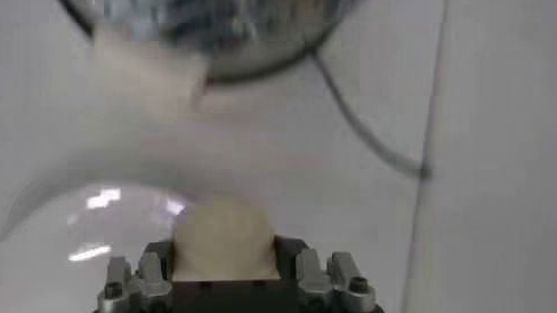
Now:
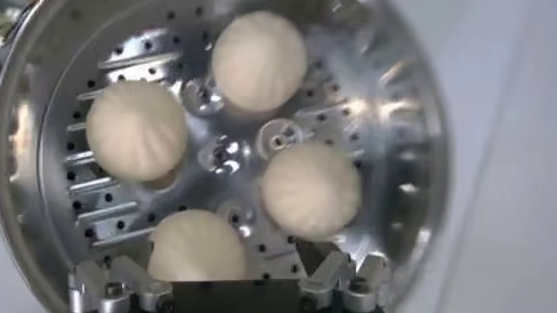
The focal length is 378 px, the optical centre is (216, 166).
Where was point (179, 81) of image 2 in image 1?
out of view
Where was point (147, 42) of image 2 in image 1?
out of view
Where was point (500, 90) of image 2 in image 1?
out of view
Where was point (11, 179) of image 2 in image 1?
out of view
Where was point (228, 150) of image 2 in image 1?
out of view
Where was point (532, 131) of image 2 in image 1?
out of view
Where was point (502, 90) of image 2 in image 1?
out of view
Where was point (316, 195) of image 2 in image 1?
out of view
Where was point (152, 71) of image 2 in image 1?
out of view
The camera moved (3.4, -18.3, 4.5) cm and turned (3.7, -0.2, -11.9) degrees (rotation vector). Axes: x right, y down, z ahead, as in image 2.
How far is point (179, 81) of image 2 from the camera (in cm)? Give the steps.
Match in image 1: out of view, so can't triangulate
Depth by eye ≈ 31.5 cm
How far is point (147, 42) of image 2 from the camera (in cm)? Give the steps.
Match in image 1: out of view, so can't triangulate
Depth by eye ≈ 31.2 cm
